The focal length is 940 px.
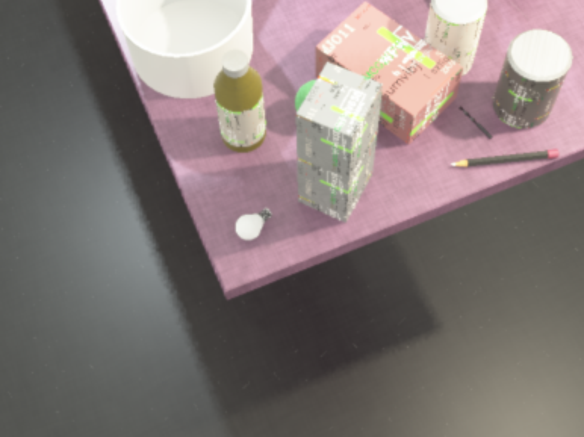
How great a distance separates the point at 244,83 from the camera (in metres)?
1.085

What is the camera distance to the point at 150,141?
202.2 cm

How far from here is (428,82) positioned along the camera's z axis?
1159 mm

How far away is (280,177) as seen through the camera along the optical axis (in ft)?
3.869

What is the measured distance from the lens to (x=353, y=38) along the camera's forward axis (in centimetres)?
119.1

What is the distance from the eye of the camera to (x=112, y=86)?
208.8 centimetres

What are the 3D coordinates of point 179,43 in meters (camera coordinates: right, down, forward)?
(-0.152, -0.237, 1.271)

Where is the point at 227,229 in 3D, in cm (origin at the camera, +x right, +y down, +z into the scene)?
(-7.9, 1.3, 114.9)

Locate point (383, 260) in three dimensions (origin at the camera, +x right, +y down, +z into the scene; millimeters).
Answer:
(182, 84, 1886)

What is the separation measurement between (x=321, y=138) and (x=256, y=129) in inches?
6.86

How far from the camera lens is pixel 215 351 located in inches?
71.11

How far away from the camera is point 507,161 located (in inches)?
46.26

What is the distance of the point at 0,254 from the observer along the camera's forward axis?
75.08 inches
